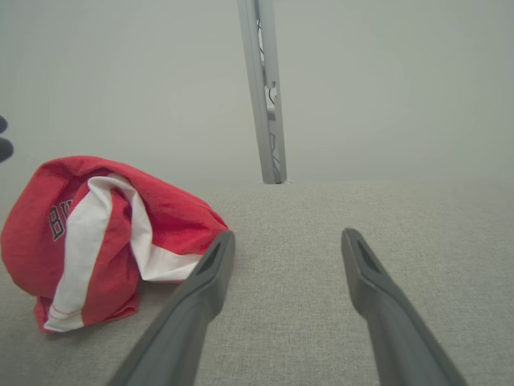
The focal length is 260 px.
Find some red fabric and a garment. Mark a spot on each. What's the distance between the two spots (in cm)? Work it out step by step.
Red fabric: pixel (188, 225), depth ≈ 21.6 cm
Garment: pixel (104, 227), depth ≈ 18.6 cm
Gap in the image plane ≈ 4.9 cm
Depth gap = 21.6 - 18.6 = 3.0 cm
Straight-line distance = sqrt(gap in the image plane^2 + depth gap^2) = sqrt(4.9^2 + 3.0^2) = 5.7 cm
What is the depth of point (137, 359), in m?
0.056
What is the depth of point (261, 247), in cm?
28.0
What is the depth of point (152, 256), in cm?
20.7
